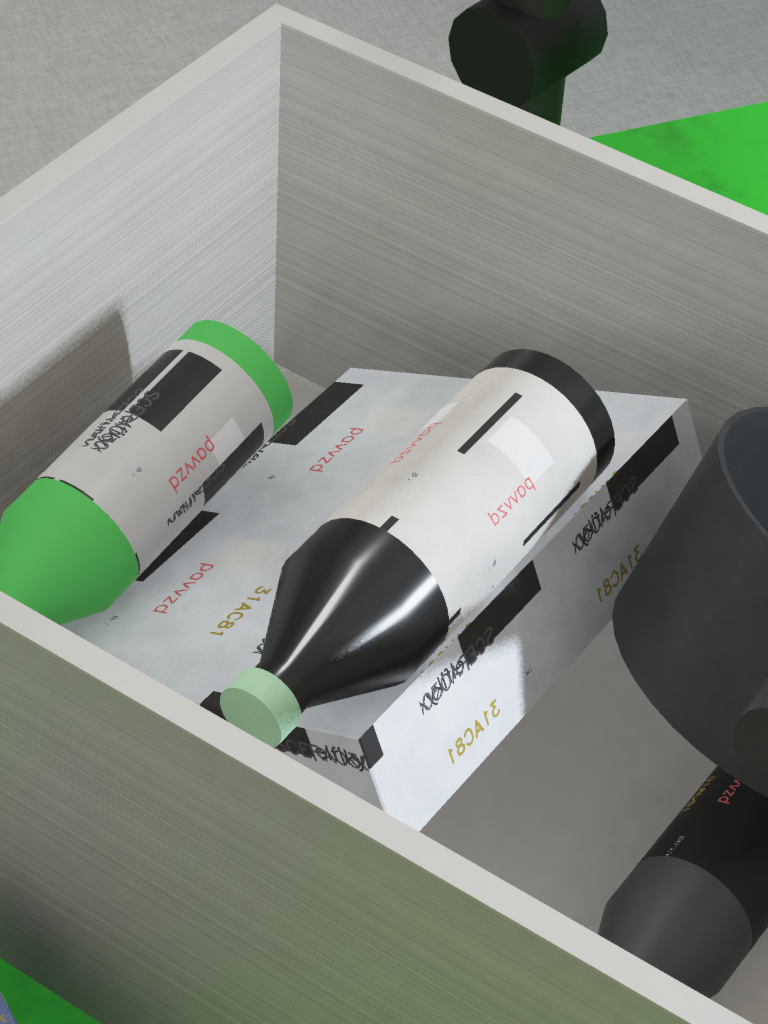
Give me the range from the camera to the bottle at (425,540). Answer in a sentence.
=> Seen from the camera, the bottle at (425,540) lies at a depth of 101.1 cm.
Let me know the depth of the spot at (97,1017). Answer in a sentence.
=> The spot at (97,1017) has a depth from the camera of 106.7 cm.
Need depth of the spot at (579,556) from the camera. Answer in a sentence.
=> The estimated depth of the spot at (579,556) from the camera is 111.5 cm.
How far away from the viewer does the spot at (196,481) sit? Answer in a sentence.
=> Looking through the camera, the spot at (196,481) is about 115.3 cm away.
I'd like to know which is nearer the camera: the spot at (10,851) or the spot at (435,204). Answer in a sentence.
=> Comparing the spot at (10,851) with the spot at (435,204), the nearer to the camera is the spot at (10,851).
